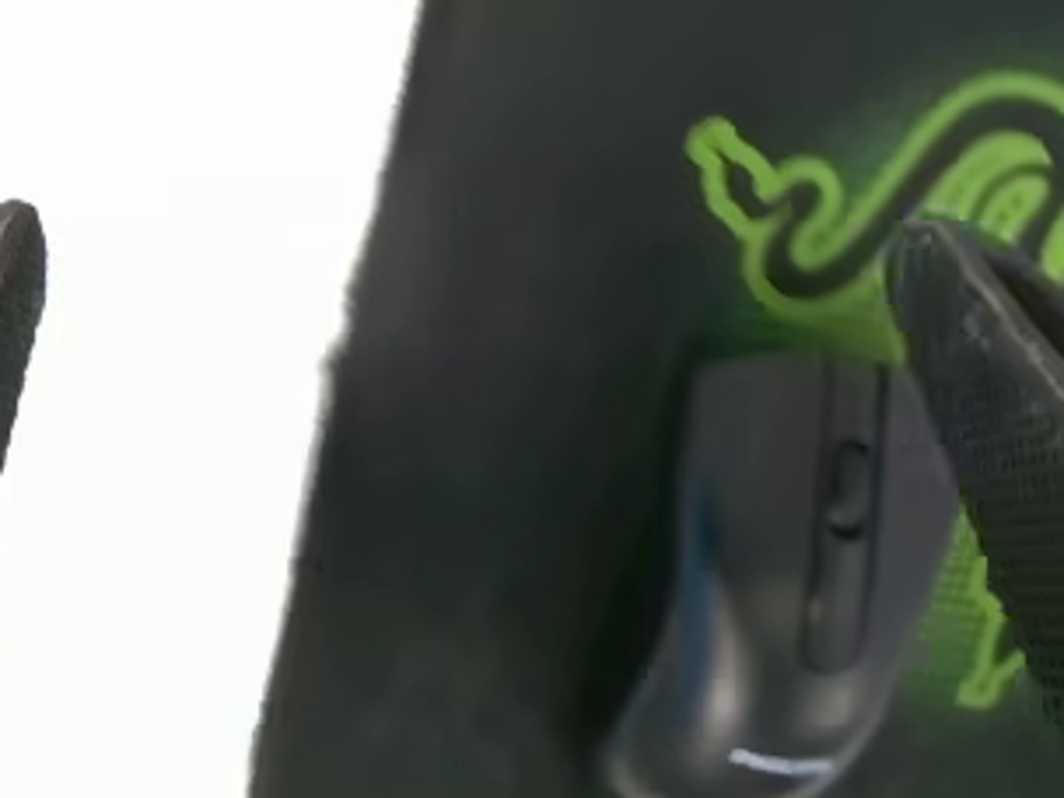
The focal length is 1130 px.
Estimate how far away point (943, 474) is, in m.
0.212
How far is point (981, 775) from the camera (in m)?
0.262
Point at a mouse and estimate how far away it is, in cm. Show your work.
Pixel: (785, 589)
Endpoints: (674, 570), (915, 629)
Size in the image = √((915 - 674)² + (629 - 570)²) = 248 px
Real size ≈ 4.7 cm
Depth = focal length × real size / size in the image = 1130 × 4.7 / 248 = 21.4 cm
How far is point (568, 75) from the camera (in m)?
0.205
